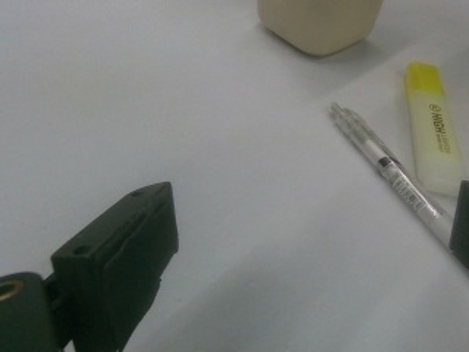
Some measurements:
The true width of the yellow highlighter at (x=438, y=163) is 23 millimeters.
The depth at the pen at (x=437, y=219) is 158 millimeters.
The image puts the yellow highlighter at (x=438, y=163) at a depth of 174 millimeters.
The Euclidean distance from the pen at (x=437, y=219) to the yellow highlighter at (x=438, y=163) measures 34 millimeters.
